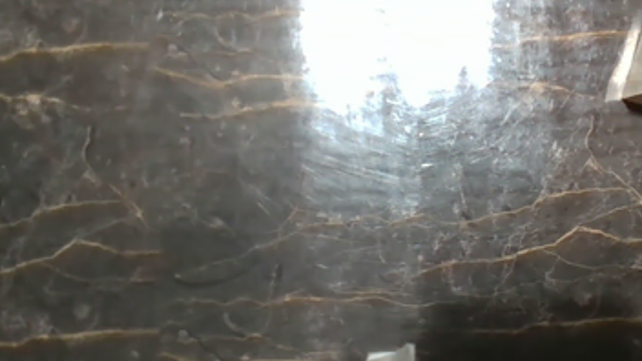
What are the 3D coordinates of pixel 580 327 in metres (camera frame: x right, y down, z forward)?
(0.133, 0.075, 0.412)

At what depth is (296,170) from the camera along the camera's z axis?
0.428m

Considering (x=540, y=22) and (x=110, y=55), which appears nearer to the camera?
(x=540, y=22)

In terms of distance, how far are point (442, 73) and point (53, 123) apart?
0.656 feet

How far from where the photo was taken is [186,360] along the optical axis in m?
0.439

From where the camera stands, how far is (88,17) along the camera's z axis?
439 mm

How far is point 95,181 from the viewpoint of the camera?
0.442 metres

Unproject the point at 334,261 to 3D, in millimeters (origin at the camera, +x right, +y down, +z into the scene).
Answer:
(7, 42, 427)

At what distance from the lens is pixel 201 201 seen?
43.5 centimetres

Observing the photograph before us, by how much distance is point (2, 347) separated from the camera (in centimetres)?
44.9

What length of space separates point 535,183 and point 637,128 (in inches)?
2.33

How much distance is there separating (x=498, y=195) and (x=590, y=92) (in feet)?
0.232

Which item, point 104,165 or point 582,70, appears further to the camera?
point 104,165

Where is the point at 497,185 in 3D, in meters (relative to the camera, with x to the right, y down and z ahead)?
(0.090, 0.002, 0.416)

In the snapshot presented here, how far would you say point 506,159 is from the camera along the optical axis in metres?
0.415

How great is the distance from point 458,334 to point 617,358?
0.082 metres

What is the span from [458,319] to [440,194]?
0.215 feet

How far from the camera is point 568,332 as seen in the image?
1.354 ft

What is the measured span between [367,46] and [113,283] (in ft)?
0.584

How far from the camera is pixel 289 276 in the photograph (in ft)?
1.412

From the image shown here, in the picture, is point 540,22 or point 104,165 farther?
point 104,165
